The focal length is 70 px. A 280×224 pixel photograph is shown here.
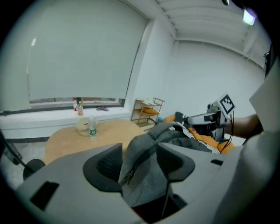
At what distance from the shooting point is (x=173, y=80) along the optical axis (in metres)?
2.053

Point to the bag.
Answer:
(146,179)

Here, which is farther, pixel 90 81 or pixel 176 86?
pixel 176 86

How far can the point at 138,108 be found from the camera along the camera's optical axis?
179.7 cm

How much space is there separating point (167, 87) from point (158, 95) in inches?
17.43

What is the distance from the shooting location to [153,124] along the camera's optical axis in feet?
7.295

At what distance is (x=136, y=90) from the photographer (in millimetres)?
1487

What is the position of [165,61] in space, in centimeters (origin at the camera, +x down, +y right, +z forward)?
(-163.9, 82.2, 177.3)

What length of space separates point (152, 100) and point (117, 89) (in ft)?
3.792

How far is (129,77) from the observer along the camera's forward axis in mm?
1486

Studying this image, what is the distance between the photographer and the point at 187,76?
1741 millimetres

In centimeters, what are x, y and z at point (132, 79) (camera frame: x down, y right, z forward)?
(-76.3, -20.2, 148.5)

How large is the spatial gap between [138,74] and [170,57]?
5.342 feet

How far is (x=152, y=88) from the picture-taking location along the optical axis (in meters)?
1.896

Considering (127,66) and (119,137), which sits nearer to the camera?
(119,137)

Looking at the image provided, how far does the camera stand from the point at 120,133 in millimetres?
800

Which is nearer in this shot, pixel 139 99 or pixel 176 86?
pixel 139 99

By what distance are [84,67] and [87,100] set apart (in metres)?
0.764
